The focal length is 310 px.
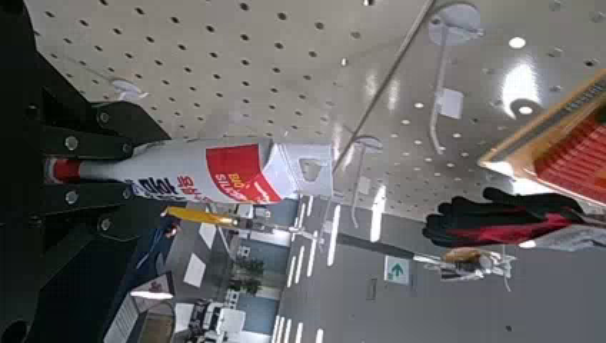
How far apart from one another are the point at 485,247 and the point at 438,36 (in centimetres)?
34.6

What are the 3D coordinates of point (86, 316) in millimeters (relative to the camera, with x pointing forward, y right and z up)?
(1332, -947, -615)

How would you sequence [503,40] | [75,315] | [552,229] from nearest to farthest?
[503,40] < [552,229] < [75,315]

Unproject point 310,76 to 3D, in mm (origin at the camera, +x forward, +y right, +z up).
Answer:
(285, 5, 91)

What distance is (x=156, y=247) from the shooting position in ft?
5.746

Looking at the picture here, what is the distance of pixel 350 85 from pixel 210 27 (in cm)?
13.0

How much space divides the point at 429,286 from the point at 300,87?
245.2 centimetres

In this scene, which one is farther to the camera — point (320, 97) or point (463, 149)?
point (463, 149)

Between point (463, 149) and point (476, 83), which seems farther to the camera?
point (463, 149)

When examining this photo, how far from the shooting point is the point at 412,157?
386 mm

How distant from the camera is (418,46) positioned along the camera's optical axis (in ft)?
0.776

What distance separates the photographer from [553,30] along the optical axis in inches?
8.12

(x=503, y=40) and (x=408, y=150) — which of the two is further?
(x=408, y=150)

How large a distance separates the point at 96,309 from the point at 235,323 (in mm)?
5522

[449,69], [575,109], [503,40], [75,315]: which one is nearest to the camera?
[575,109]

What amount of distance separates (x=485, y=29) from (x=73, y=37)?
0.353 meters

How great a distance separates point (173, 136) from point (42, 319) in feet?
4.686

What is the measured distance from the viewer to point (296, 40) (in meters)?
0.251

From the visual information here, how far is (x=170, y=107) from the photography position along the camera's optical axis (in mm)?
373

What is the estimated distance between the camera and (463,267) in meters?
0.506

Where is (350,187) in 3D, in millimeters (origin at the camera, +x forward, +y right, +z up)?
(503, 74, -21)

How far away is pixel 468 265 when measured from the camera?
50.2 cm

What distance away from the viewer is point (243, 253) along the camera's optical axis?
6.039 metres
